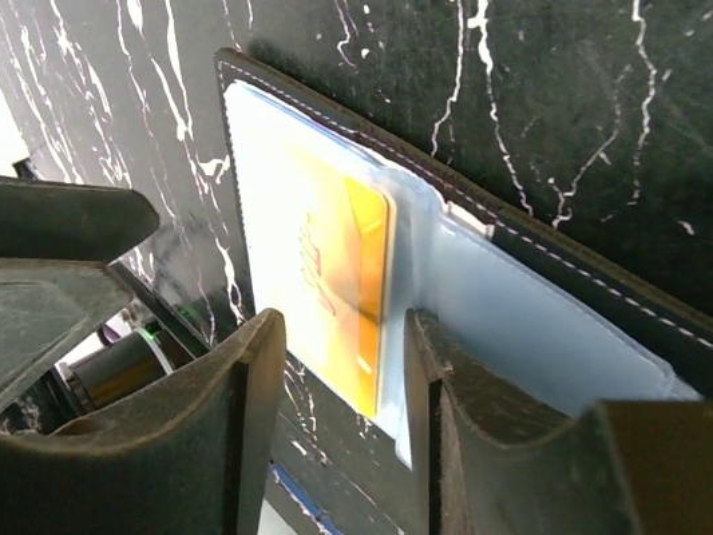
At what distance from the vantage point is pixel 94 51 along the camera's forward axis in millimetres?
265

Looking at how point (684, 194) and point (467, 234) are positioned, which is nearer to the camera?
point (684, 194)

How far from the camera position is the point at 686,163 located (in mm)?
83

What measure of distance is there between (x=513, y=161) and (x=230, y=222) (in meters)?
0.143

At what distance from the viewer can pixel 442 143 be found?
0.120 metres

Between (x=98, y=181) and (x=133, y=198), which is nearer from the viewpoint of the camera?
(x=133, y=198)

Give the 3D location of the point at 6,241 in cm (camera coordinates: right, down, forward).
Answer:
(-11.2, -0.8, 18.6)

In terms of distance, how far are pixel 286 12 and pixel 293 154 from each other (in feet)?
0.113

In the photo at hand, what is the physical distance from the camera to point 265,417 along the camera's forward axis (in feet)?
0.409

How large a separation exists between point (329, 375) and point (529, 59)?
0.407 ft

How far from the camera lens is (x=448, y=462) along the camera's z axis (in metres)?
0.076

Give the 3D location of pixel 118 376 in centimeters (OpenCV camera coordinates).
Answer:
(-14.5, 6.6, 35.7)

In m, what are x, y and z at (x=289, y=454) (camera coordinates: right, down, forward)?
(-0.035, 0.098, 0.309)

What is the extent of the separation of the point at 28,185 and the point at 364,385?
121 mm

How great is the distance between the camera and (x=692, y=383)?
0.090 m

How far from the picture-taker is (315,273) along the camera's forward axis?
0.165 meters

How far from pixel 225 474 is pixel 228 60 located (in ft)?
0.381

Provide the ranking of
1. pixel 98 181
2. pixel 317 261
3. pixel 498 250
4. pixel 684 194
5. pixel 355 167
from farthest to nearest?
pixel 98 181 → pixel 317 261 → pixel 355 167 → pixel 498 250 → pixel 684 194

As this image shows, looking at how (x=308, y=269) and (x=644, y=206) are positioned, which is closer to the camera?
(x=644, y=206)

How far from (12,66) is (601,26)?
450mm

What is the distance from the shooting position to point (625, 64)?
0.274 ft

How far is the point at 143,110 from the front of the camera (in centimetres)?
24.7

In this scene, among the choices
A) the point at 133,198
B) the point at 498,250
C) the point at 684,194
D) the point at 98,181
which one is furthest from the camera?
the point at 98,181
